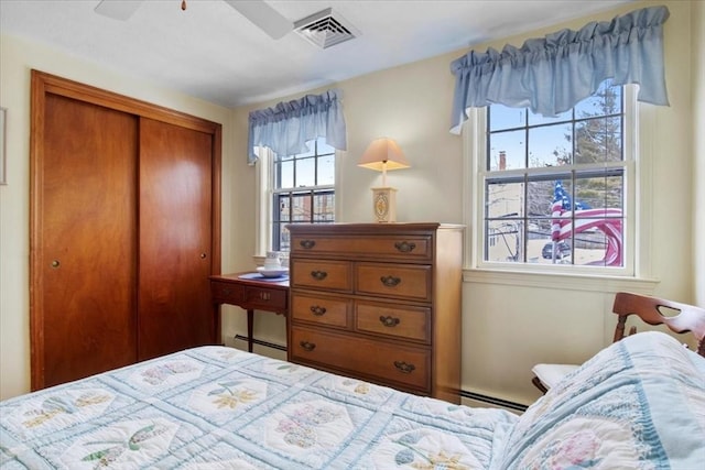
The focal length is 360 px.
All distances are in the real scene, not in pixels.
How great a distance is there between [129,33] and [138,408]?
2.24 metres

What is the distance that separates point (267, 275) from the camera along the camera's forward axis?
9.45 feet

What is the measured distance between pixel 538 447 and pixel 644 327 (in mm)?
1687

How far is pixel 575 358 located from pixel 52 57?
3822 mm

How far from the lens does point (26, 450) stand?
0.88m

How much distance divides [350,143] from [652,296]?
2.13m

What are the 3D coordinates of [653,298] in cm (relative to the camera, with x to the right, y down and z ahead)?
(139, 29, 164)

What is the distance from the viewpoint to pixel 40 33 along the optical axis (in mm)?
2225

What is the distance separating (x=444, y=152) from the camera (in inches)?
95.7

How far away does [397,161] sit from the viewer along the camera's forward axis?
7.91 ft

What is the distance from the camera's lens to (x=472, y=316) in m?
2.33

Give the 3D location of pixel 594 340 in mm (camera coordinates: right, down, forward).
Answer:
(1344, 588, 1979)

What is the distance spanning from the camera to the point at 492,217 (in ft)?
7.64

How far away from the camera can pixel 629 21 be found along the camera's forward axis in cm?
182

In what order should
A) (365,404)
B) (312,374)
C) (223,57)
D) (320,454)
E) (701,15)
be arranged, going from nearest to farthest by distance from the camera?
(320,454) < (365,404) < (312,374) < (701,15) < (223,57)

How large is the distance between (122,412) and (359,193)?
6.83 feet

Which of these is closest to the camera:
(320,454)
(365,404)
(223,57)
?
(320,454)

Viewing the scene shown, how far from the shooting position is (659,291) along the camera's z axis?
72.3 inches

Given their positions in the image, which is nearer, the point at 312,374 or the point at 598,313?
the point at 312,374

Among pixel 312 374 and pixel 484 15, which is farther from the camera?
pixel 484 15

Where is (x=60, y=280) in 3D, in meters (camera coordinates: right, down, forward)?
(-2.05, 0.32, 2.50)

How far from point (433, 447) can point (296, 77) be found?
274cm

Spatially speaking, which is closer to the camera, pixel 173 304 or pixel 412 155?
pixel 412 155
